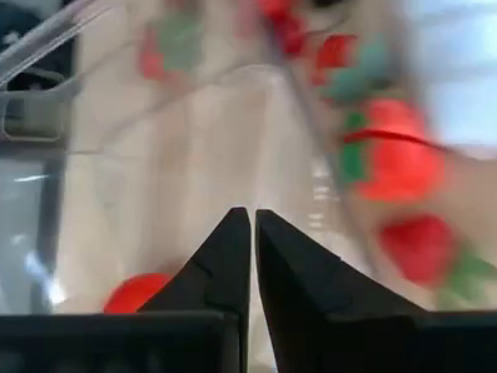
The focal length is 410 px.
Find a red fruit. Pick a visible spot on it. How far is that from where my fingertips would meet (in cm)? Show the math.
Where the fingertips would meet: pixel (261, 224), depth ≈ 10.9 cm
Red fruit: pixel (417, 239), depth ≈ 17.5 cm
Ahead = object depth - fingertip depth = 17.5 - 10.9 = 6.6 cm
Right of the fingertips ≈ 7.4 cm
Down from the fingertips ≈ 1.8 cm
Distance = sqrt(ahead^2 + right^2 + down^2) = sqrt(6.6^2 + 7.4^2 + 1.8^2) = 10.1 cm
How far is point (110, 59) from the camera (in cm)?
26.7
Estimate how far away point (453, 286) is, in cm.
17.3
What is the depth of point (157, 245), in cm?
25.4
